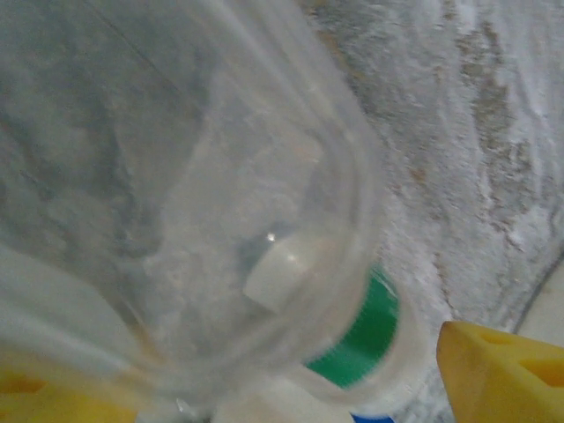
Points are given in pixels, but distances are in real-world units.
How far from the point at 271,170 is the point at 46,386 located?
0.247ft

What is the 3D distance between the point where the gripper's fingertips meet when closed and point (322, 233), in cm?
4.4

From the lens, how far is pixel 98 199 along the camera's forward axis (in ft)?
0.28

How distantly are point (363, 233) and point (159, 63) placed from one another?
0.09m

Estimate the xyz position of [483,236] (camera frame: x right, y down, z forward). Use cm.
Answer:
(10.6, 1.3, 18.5)

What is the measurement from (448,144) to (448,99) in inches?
0.74

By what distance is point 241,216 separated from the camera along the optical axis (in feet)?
0.35

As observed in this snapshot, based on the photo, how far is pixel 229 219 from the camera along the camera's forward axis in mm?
105

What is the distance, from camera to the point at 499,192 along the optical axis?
181 mm

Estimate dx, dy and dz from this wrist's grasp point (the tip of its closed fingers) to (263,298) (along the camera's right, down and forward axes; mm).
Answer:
(-9, -5, 26)

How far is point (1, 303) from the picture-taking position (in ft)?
0.26

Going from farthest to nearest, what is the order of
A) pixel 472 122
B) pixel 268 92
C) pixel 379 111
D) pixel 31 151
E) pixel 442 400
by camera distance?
1. pixel 442 400
2. pixel 472 122
3. pixel 379 111
4. pixel 268 92
5. pixel 31 151

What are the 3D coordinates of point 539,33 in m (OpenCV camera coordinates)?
(0.120, -0.085, 0.163)

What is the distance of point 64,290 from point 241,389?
2.70 inches

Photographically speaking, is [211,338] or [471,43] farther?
[471,43]

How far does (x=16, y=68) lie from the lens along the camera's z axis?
0.07 metres

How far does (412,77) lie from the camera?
0.422 ft

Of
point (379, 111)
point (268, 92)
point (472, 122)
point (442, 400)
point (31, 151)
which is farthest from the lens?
point (442, 400)

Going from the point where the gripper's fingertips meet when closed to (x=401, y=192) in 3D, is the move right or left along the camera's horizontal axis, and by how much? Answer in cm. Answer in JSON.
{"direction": "right", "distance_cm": 4.6}

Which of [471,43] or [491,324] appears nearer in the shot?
[471,43]

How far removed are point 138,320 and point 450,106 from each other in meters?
0.14

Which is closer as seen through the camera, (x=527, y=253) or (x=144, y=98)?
(x=144, y=98)

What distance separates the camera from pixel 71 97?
77mm

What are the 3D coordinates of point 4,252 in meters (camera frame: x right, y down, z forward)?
(-0.064, 0.009, 0.078)

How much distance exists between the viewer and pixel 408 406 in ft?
0.63

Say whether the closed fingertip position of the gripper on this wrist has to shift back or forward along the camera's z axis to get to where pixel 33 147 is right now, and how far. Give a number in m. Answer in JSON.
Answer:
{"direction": "back", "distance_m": 0.017}

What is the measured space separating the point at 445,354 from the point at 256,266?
60 mm
